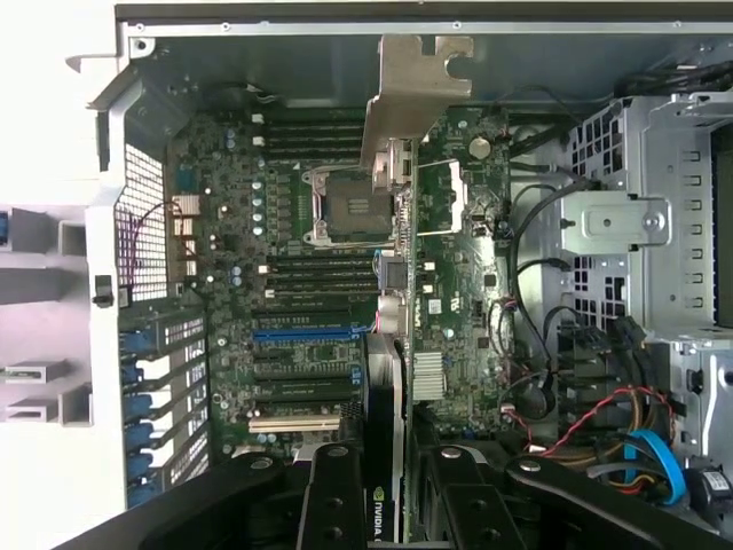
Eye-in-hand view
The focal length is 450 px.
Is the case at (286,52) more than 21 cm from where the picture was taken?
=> Yep
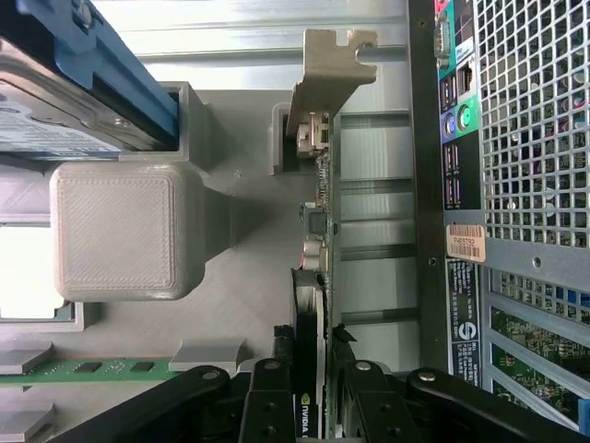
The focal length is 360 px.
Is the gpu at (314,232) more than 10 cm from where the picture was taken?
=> Yep
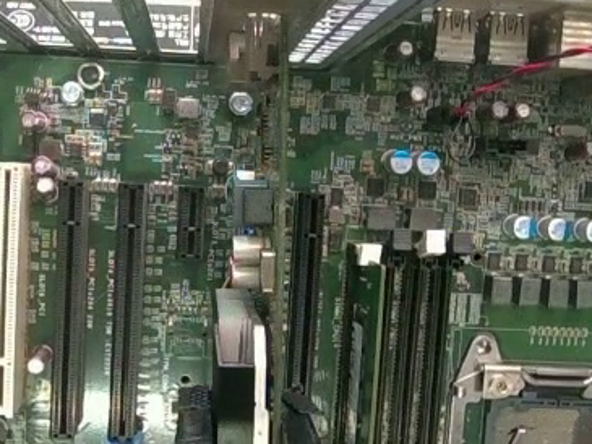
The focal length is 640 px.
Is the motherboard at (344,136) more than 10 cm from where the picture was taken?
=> Yep
